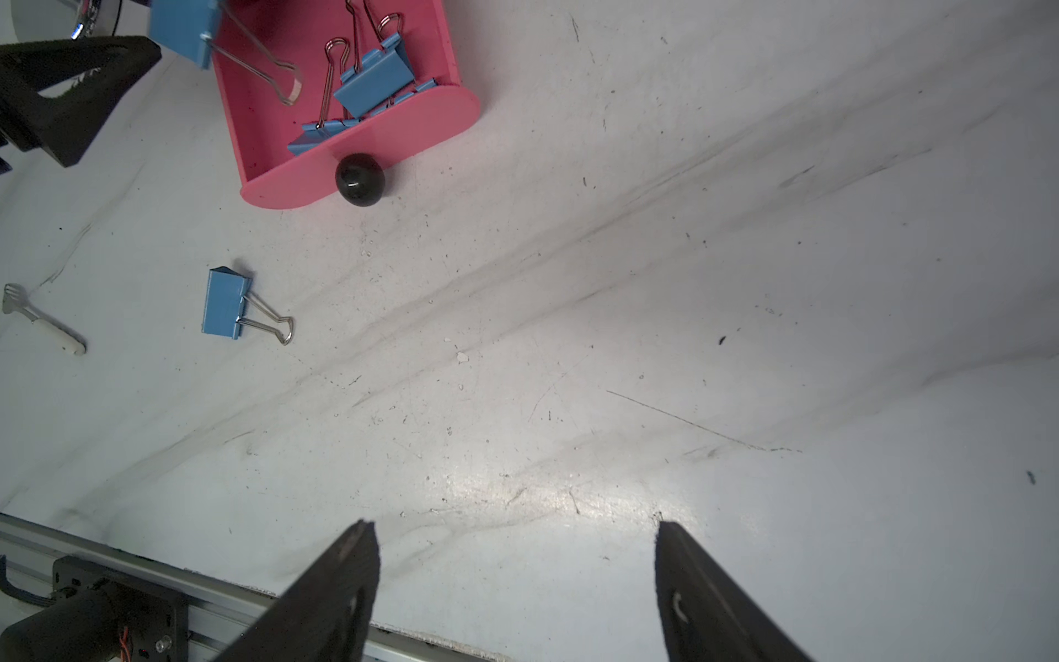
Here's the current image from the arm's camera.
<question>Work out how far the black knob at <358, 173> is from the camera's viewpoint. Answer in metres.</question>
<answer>0.234 metres</answer>
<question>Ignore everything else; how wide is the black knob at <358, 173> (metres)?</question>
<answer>0.029 metres</answer>
